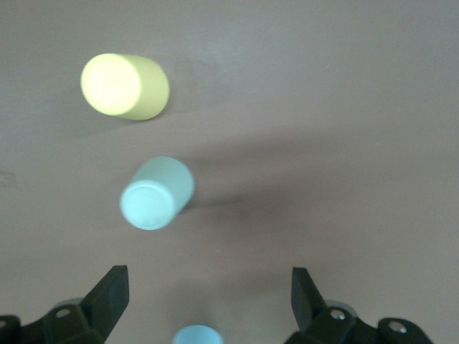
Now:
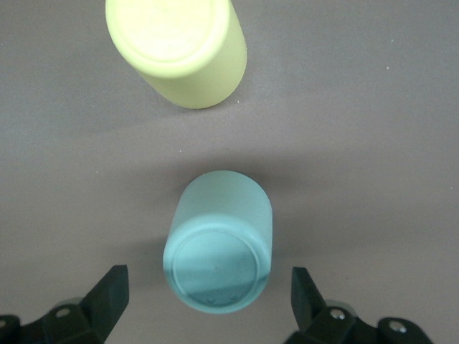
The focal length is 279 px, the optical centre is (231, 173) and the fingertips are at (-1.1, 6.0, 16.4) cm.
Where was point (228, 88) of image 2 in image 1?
[158, 108]
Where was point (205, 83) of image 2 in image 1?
[138, 112]
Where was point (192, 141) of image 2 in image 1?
[140, 139]
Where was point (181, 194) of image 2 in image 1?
[137, 171]
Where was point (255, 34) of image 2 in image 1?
[173, 75]
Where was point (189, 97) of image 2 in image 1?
[134, 117]
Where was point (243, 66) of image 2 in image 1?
[167, 94]
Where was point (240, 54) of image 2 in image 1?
[162, 89]
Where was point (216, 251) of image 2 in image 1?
[146, 198]
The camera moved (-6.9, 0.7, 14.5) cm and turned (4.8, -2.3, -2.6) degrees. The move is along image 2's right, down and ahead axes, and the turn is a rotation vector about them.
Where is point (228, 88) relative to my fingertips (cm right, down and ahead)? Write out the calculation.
Same point in image 1: (158, 108)
Lens distortion: small
Corrected for the turn = (158, 108) rotated by (-4.8, 2.3, 2.6) degrees = (173, 130)
Parallax in x = 173 - 228 = -55 px
Pixels from centre = 173 - 231 = -58 px
Depth = (focal length · move right - pixels from centre · move ahead) / parallax = (279 · (-6.9) - (-58) · 14.5) / (-55) = (-1925.1 - (-841)) / (-55) = -1084.1 / (-55) = 19.7 cm
Right of the camera = (x - centre x) · depth / focal length = (228 - 231) · 19.7 / 279 = -0.2 cm
Down from the camera = (y - centre y) · depth / focal length = (88 - 173) · 19.7 / 279 = -6.0 cm
Offset = (right, down, depth) - fingertips = (-0.2, -6.0, 19.7) - (-1.1, 6.0, 16.4) = (0.9, -12.0, 3.3) cm
Between the fingers? no
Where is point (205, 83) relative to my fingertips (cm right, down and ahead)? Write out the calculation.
Same point in image 1: (138, 112)
Lens distortion: small
Corrected for the turn = (138, 112) rotated by (-4.8, 2.3, 2.6) degrees = (154, 133)
Parallax in x = 154 - 205 = -51 px
Pixels from centre = 154 - 231 = -77 px
Depth = (focal length · move right - pixels from centre · move ahead) / parallax = (279 · (-6.9) - (-77) · 14.5) / (-51) = (-1925.1 - (-1116.5)) / (-51) = -808.6 / (-51) = 15.9 cm
Right of the camera = (x - centre x) · depth / focal length = (205 - 231) · 15.9 / 279 = -1.5 cm
Down from the camera = (y - centre y) · depth / focal length = (83 - 173) · 15.9 / 279 = -5.1 cm
Offset = (right, down, depth) - fingertips = (-1.5, -5.1, 15.9) - (-1.1, 6.0, 16.4) = (-0.4, -11.1, -0.5) cm
Between the fingers? no
